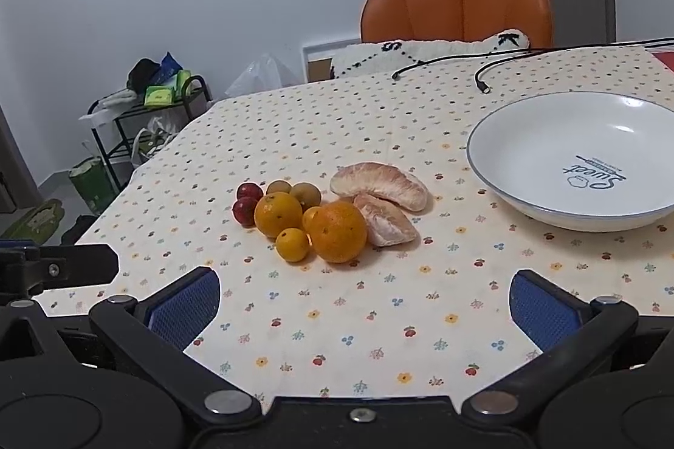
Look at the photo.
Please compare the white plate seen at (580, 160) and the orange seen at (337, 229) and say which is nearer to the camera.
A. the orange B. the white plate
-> A
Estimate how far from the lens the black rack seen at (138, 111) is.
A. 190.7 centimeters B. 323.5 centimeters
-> A
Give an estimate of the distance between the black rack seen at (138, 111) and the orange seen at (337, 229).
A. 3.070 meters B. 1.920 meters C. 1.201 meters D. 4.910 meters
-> B
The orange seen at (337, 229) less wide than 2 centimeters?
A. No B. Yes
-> A
